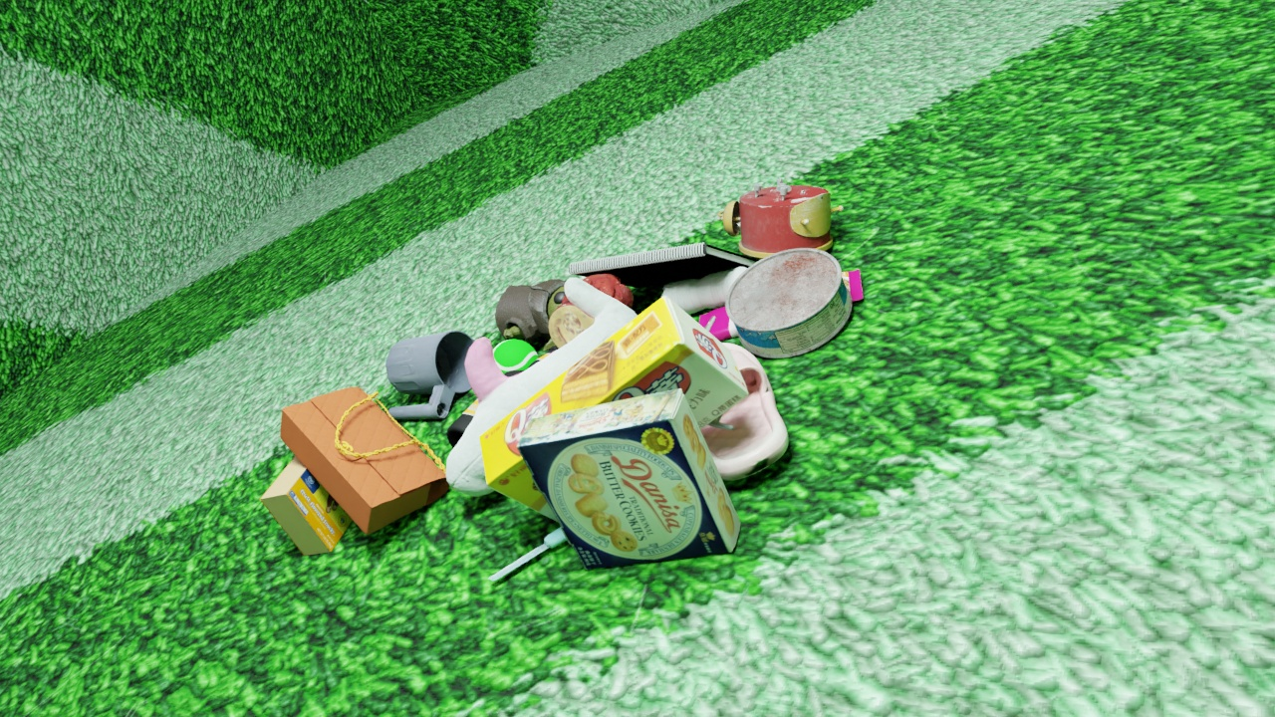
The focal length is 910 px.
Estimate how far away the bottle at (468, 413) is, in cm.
108.5
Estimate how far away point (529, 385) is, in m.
0.923
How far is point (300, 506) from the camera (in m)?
1.037
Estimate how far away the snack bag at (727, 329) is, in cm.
105.5
